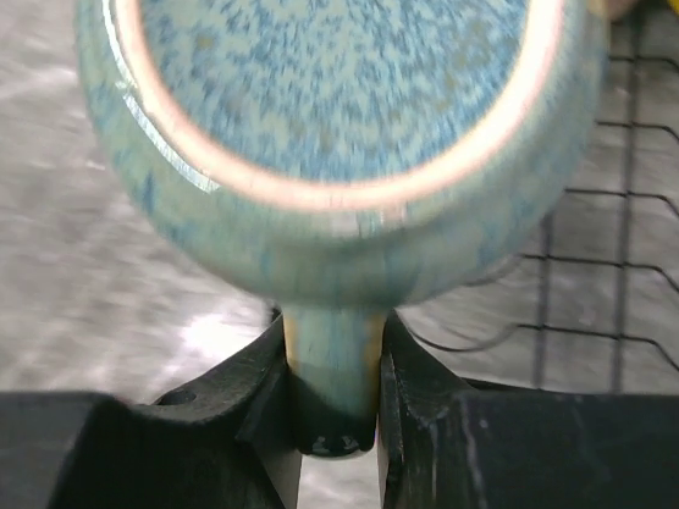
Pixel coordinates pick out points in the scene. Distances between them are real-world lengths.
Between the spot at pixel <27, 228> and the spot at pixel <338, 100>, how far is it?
13.9 inches
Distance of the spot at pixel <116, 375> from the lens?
12.6 inches
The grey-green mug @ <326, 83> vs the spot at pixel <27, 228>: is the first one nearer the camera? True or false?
true
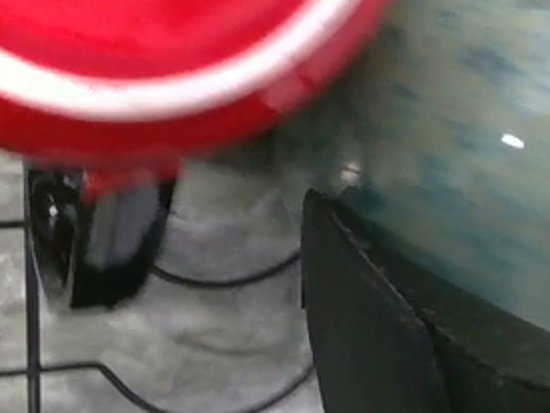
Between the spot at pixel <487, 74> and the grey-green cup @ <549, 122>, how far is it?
0.4 inches
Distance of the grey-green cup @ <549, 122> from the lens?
4.8 inches
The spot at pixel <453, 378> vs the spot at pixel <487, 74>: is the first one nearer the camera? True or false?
true
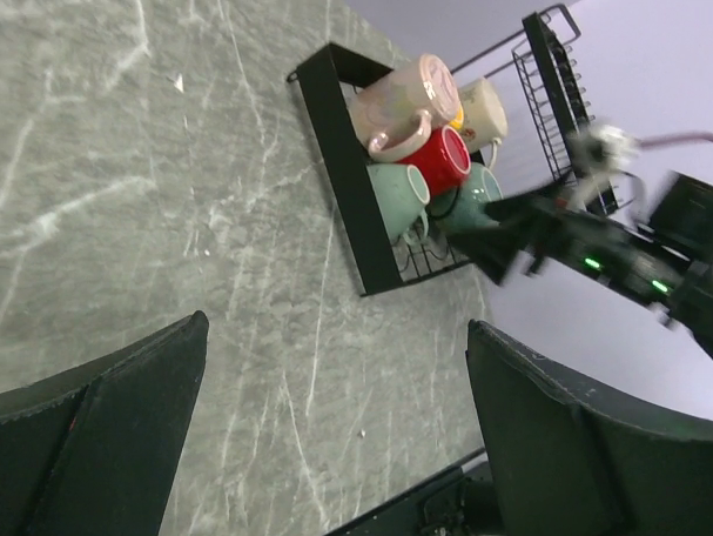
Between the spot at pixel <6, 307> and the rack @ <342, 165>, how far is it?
13.1 inches
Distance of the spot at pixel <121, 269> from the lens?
13.0 inches
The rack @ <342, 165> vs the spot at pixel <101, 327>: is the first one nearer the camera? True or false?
false
